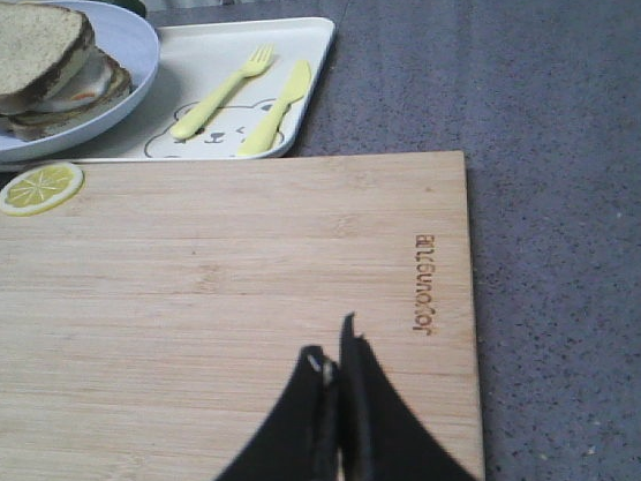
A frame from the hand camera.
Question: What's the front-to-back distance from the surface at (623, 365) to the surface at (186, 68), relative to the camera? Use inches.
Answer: Around 12.0 inches, I think.

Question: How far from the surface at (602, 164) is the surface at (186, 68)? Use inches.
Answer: Approximately 15.3 inches.

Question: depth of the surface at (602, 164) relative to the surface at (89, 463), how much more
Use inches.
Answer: 4.8 inches more distance.

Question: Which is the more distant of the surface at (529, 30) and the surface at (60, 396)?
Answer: The surface at (529, 30) is more distant.

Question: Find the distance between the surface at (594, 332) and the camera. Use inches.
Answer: 10.6 inches from the camera.

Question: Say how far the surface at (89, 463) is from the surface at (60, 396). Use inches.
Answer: About 1.7 inches.

